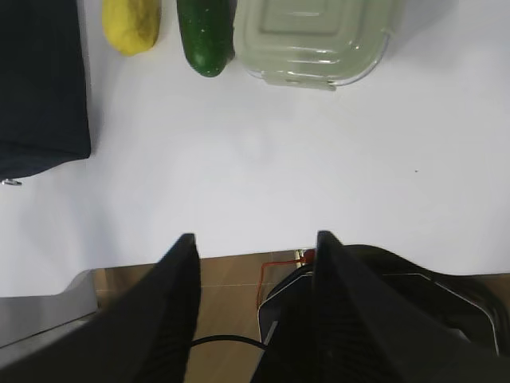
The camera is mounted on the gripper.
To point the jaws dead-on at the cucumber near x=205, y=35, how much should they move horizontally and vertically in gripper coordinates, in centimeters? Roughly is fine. It's 3 cm to the left and 5 cm up.
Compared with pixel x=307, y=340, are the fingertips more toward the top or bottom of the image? The fingertips are closer to the top edge than pixel x=307, y=340.
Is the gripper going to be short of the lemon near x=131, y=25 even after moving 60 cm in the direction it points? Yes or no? no
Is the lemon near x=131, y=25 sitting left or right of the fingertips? Left.
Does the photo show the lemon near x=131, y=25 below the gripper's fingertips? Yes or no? No.
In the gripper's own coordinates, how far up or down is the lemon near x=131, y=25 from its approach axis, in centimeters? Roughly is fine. For the arm to point straight at the lemon near x=131, y=25, its up/down shift in gripper coordinates is 5 cm up.
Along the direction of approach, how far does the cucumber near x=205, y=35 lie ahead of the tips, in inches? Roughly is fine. Roughly 9 in.
